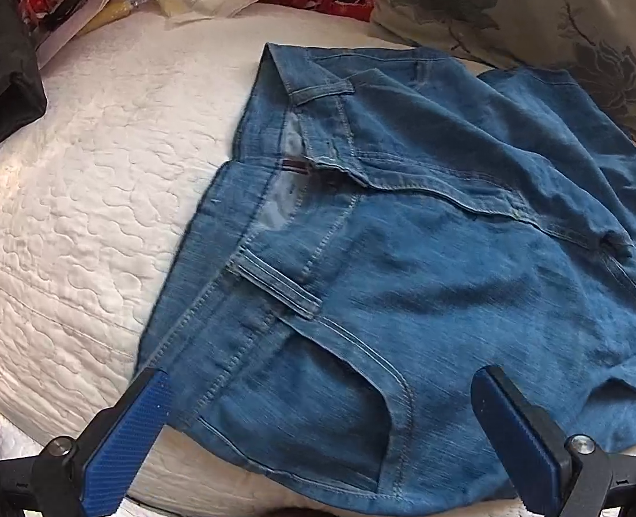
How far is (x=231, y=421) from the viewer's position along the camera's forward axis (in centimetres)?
17.2

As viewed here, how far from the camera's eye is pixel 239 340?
18.2 cm

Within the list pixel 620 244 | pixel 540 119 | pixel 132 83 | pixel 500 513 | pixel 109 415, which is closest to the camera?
pixel 109 415

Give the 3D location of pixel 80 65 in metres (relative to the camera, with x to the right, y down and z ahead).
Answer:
(-0.324, -0.264, 0.350)

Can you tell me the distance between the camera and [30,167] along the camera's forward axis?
253 mm

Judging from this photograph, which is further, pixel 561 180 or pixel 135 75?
pixel 135 75

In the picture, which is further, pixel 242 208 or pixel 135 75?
pixel 135 75

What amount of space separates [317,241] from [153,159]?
0.160m

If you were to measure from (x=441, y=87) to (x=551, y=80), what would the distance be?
0.529ft

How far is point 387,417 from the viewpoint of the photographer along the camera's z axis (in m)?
0.165

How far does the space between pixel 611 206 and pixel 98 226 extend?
16.87 inches

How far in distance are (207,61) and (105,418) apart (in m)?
0.378

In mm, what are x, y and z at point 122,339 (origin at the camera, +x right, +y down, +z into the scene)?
(-123, 50, 195)

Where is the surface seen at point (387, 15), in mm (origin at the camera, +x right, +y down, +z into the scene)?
(93, -329, 391)

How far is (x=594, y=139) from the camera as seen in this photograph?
292mm

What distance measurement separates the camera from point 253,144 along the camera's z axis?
10.25 inches

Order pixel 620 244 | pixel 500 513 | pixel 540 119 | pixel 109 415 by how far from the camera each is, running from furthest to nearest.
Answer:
pixel 540 119 → pixel 620 244 → pixel 500 513 → pixel 109 415

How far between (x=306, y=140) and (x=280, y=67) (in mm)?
94

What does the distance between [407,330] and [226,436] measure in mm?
114

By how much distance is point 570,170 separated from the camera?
251mm

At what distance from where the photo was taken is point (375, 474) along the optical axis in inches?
6.77

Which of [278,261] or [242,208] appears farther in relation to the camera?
[242,208]

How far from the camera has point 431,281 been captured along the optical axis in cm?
19.4
